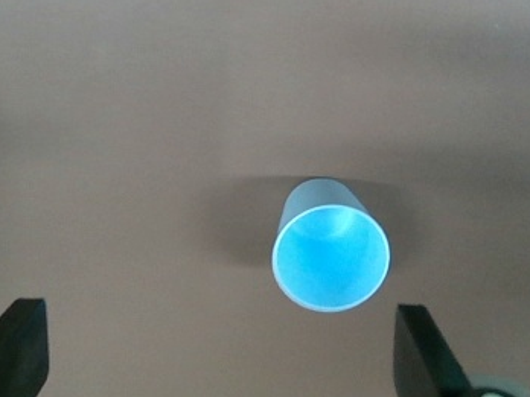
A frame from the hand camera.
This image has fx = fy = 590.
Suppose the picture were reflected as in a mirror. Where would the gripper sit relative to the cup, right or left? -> Right.
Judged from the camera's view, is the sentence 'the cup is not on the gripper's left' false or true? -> True.
